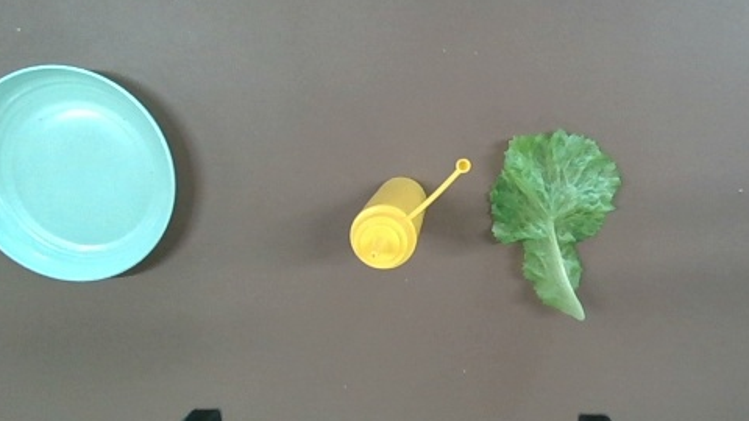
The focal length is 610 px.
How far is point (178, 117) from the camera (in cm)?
55.6
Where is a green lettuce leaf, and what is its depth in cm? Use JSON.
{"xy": [557, 183], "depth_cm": 54.6}
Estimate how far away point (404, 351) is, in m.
0.599
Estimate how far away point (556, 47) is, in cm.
53.8
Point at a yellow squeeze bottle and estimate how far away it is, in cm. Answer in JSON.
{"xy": [387, 225], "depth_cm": 41.9}
